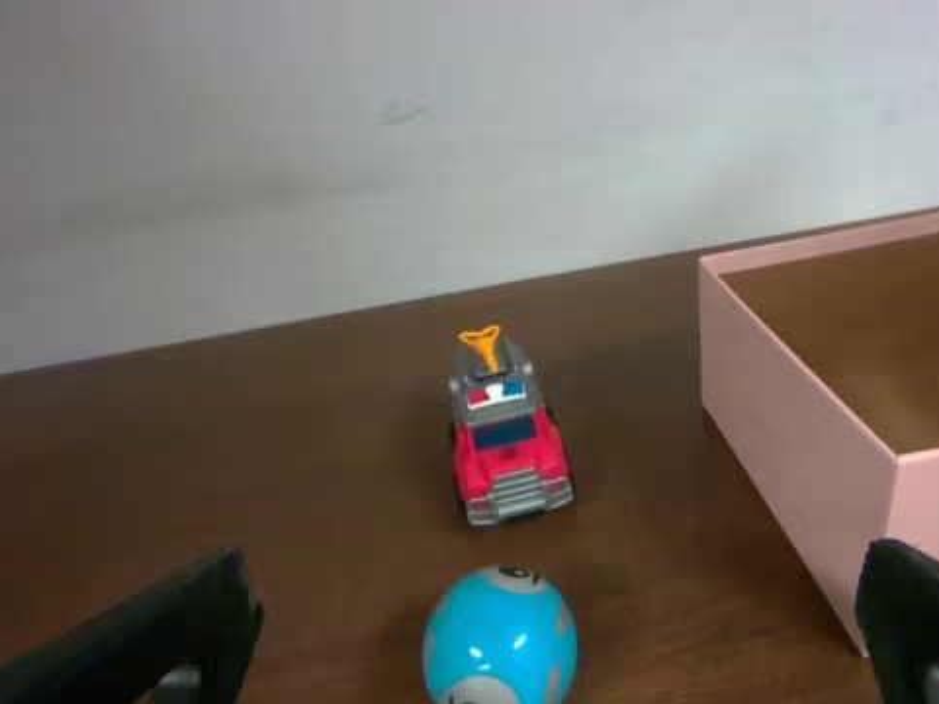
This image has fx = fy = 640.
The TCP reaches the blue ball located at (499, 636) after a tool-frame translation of 0.022 m to the left, 0.118 m down and 0.088 m forward.
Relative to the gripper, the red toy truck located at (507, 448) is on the left.
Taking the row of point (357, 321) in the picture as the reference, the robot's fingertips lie below it.
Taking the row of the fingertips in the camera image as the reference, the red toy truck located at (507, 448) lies above it.
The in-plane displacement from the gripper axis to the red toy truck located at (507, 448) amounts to 0.029 m to the left and 0.120 m down.
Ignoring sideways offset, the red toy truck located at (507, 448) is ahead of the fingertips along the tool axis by 0.208 m.
